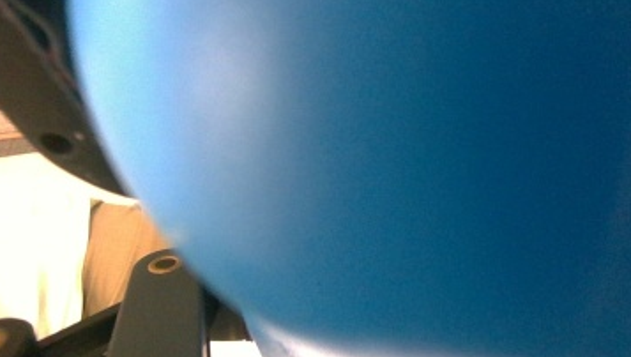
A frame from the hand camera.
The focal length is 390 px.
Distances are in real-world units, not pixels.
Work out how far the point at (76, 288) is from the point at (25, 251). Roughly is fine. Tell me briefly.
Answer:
Estimated: 2 inches.
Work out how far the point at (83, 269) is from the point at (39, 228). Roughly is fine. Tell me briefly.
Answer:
Estimated: 2 inches.
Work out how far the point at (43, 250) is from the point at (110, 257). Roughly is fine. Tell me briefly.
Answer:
Estimated: 2 inches.
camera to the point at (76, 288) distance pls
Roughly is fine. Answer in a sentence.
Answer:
The camera is 15 inches from the point at (76, 288).
